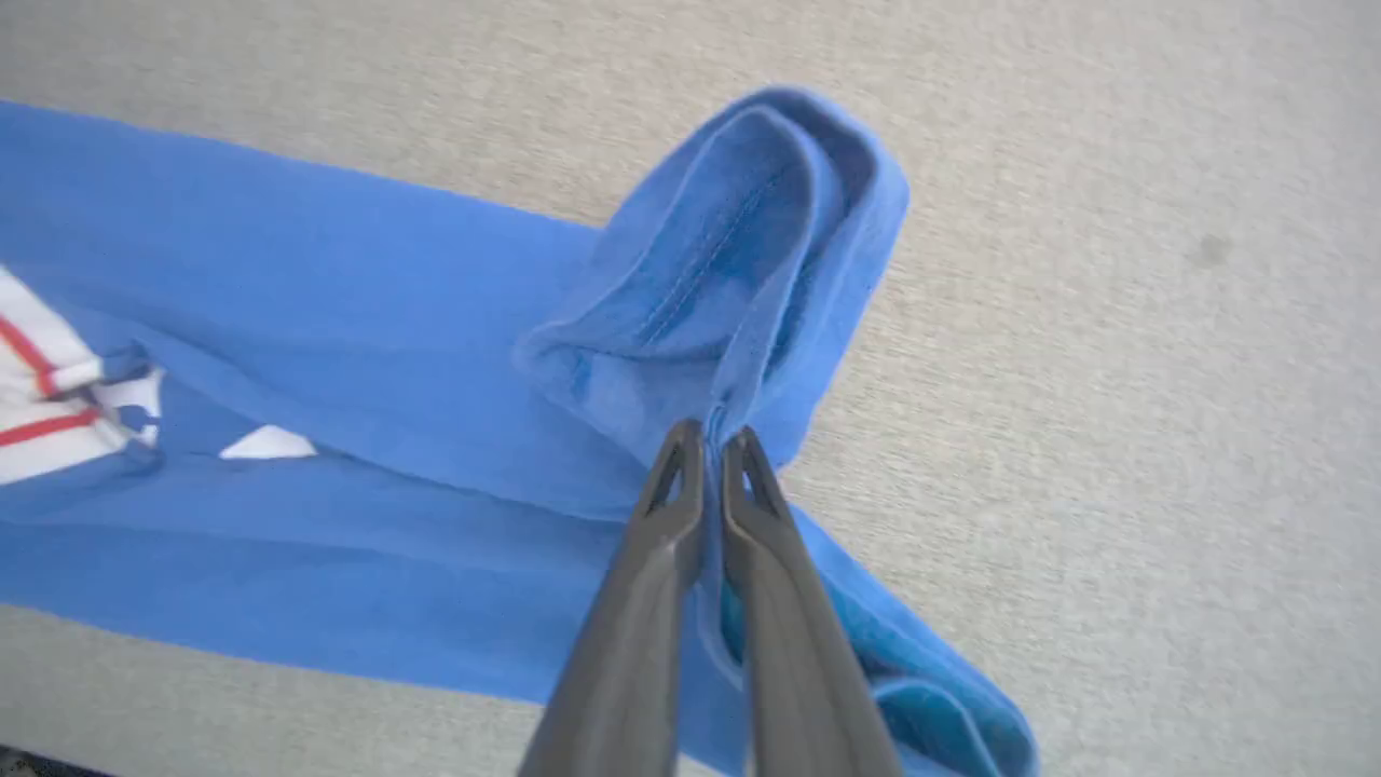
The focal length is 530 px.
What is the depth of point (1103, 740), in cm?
17.2
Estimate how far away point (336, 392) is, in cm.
16.5
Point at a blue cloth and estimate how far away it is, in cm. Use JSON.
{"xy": [481, 341], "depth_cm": 16.9}
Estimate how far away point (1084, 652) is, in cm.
17.4
